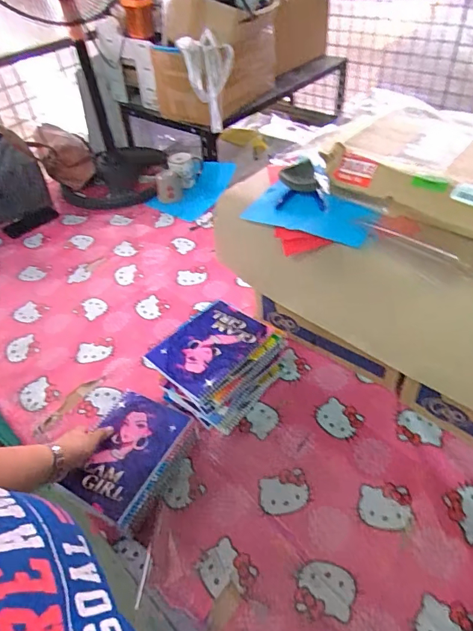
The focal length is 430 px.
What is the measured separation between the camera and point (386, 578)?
24.00 inches

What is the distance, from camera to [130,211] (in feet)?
4.472

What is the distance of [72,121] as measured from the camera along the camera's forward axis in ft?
5.289

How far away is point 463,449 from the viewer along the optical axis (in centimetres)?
72.9

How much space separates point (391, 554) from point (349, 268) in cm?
42.5

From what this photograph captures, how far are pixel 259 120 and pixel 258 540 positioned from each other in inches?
72.07

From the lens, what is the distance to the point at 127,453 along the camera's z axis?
71.7 centimetres

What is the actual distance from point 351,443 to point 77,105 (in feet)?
4.789

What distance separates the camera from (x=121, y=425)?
755mm

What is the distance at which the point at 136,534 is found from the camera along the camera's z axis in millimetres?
666

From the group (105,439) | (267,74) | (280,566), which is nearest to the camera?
(280,566)

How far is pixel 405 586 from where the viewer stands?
602 mm

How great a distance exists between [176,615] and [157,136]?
1.601m

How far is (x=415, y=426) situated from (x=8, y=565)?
686 mm

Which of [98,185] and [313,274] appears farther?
[98,185]

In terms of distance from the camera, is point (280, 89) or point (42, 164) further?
point (280, 89)

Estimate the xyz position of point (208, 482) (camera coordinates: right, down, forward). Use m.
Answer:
(-0.047, 0.282, 0.734)

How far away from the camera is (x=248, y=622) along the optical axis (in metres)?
0.587

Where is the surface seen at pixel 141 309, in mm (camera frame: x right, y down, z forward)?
(-229, -15, 1045)

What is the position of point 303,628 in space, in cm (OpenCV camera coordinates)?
(8.9, 41.7, 57.8)

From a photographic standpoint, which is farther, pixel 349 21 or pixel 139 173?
pixel 349 21

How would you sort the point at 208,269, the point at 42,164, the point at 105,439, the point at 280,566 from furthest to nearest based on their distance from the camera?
1. the point at 42,164
2. the point at 208,269
3. the point at 105,439
4. the point at 280,566

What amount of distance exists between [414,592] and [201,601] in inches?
11.58
